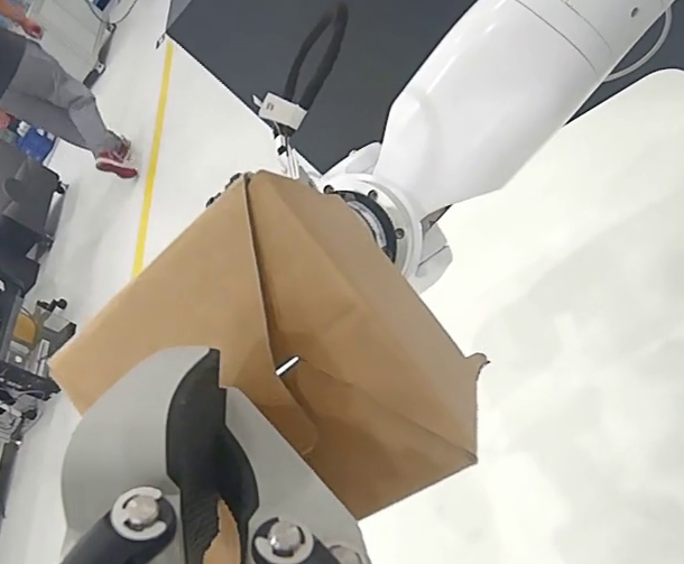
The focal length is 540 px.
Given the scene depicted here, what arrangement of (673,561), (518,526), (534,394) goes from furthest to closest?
(534,394), (518,526), (673,561)

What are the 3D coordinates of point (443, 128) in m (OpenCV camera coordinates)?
(0.055, -0.085, 0.346)

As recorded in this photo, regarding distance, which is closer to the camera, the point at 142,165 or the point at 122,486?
the point at 122,486

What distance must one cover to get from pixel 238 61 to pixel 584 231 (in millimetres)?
804

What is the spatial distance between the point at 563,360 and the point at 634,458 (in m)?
0.10

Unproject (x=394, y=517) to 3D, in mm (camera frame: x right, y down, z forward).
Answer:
(58, 239, 543)

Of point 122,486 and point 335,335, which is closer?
point 122,486

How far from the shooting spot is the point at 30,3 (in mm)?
5299

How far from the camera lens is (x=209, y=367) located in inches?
4.49

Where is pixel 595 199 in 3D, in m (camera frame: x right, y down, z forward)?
(0.236, -0.074, 0.594)

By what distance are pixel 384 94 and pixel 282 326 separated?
1167 mm

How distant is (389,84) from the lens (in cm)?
123.2

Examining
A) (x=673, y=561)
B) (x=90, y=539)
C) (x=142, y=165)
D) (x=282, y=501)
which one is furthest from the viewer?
(x=142, y=165)

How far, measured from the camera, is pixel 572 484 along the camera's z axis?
0.47 m

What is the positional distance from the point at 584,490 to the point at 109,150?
3.73 m

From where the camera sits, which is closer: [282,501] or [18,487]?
[282,501]

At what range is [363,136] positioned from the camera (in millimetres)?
1317

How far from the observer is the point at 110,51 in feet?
18.43

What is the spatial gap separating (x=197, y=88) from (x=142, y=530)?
3655mm

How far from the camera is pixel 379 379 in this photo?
5.99 inches

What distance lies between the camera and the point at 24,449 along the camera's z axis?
275.0cm

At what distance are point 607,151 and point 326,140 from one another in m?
0.78

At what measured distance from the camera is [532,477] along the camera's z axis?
1.604 ft
